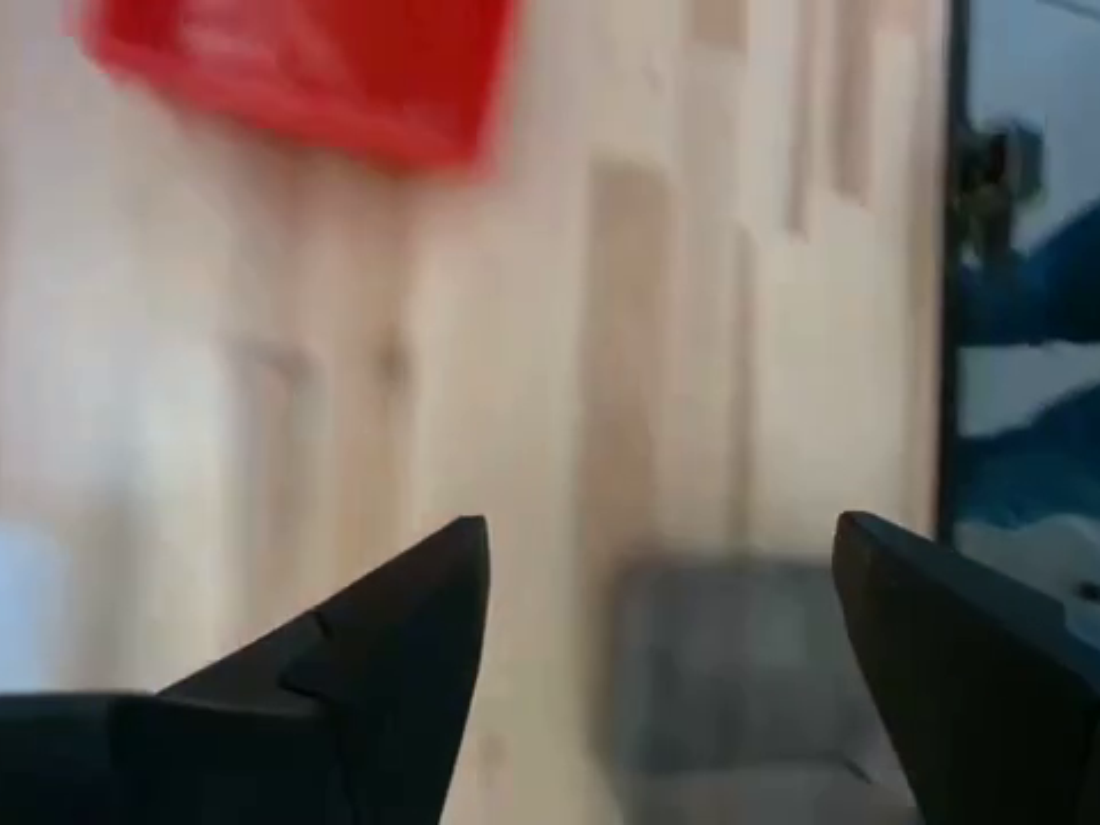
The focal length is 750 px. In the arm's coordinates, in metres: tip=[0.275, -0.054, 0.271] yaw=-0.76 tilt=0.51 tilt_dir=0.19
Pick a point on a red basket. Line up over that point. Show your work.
Red basket: pixel (365, 76)
Going straight down, the gripper lands at: (447, 493)
Offset right in the image ≈ -0.042 m
Offset up in the image ≈ 0.201 m
Image right, in the arm's axes = (cos(yaw), sin(yaw)) = (cos(-0.76), sin(-0.76)) = (0.725, -0.689)
Image up, in the arm's axes = (-sin(yaw), cos(yaw)) = (0.689, 0.725)
Move = offset right × image right + offset up × image up = -0.042 × (0.725, -0.689) + 0.201 × (0.689, 0.725) = (0.108, 0.175) m
Target = tip + move = (0.275, -0.054) + (0.108, 0.175) = (0.383, 0.121) m
Distance to move = √(0.108² + 0.175²) = 0.206 m
Already lined up (within 0.02 m)? 0.206 ≥ 0.02, so no
